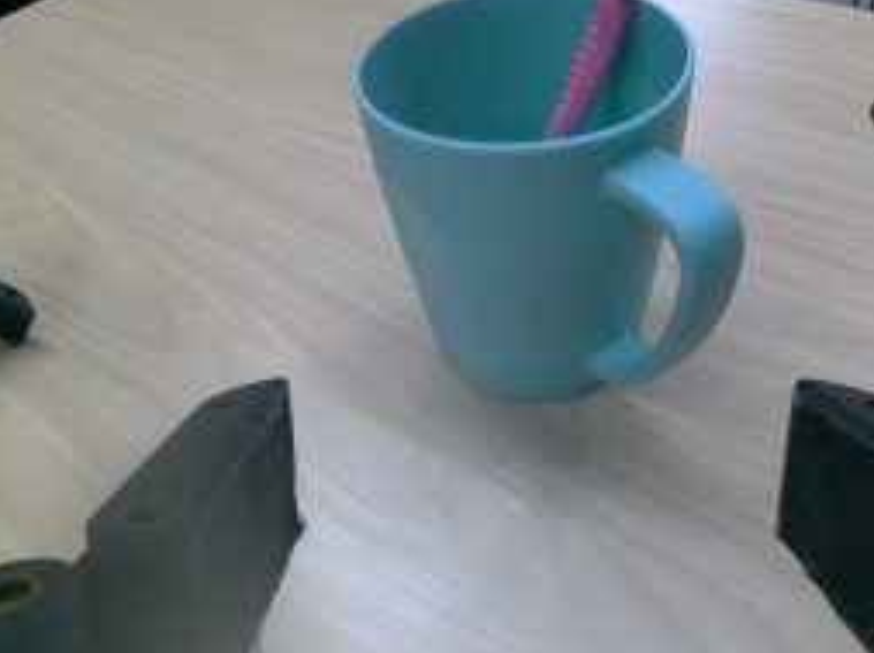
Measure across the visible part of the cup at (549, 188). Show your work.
Real size ~ 7.9 cm
Endpoints: (394, 230), (678, 154)
Size in pixels = sqrt((678 - 394)**2 + (230 - 154)**2) = 294 px
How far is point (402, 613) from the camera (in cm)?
20.5
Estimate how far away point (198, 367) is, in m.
0.274
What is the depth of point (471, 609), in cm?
20.4
